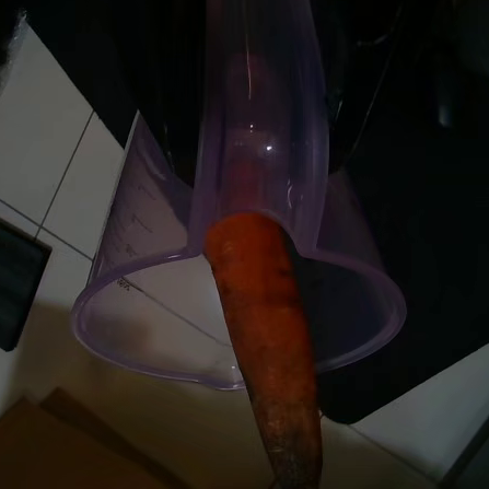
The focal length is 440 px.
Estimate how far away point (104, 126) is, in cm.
77.4
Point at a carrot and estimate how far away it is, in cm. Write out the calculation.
Location: (268, 325)
Edge pixels: (238, 362), (310, 342)
Size in the image = √((310 − 238)² + (362 − 342)²) = 75 px
Actual size ≈ 1.8 cm
Distance = focal length × actual size / size in the image = 440 × 1.8 / 75 = 10.6 cm
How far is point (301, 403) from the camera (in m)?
0.10
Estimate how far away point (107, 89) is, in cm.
75.8
